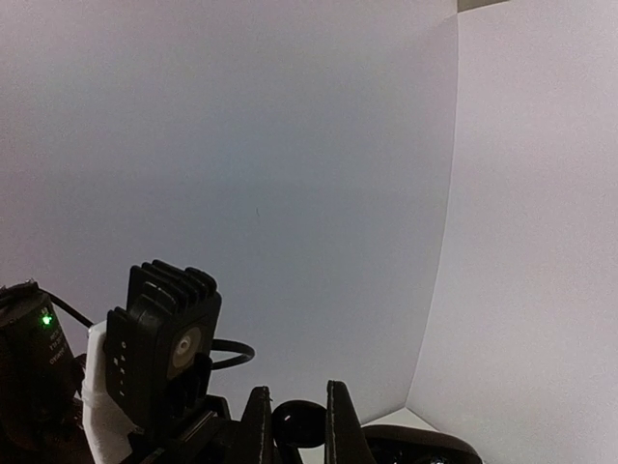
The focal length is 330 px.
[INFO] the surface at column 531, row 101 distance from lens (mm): 469
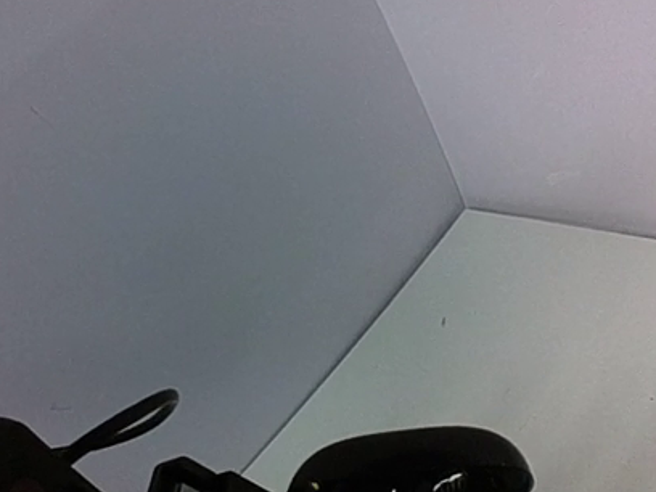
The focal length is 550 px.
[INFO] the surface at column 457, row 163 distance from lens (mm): 757
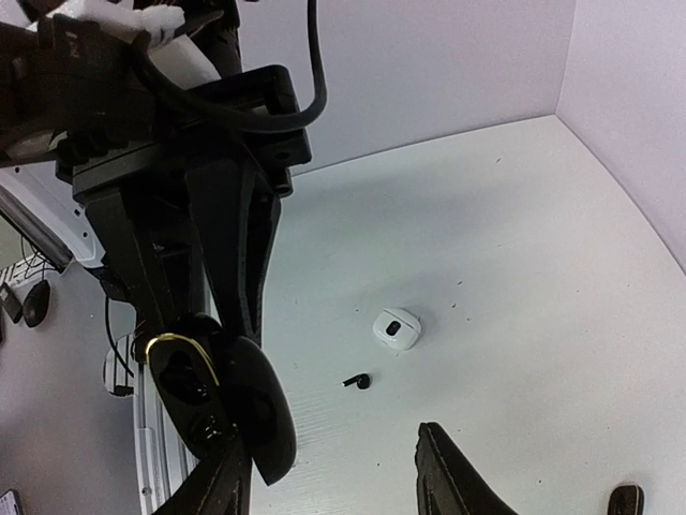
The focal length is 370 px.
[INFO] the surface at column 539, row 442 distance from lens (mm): 332
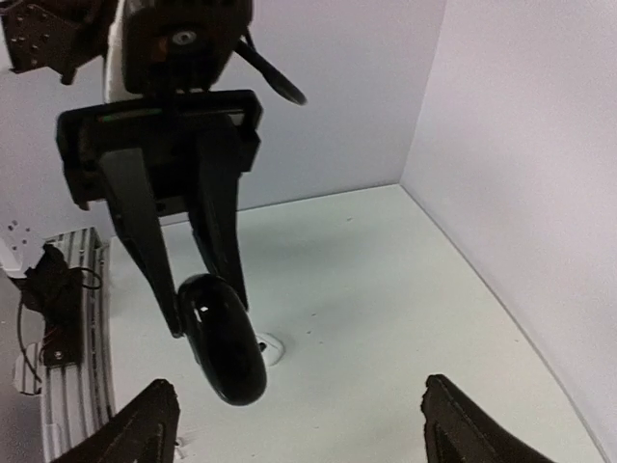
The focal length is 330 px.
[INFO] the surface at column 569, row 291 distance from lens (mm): 439
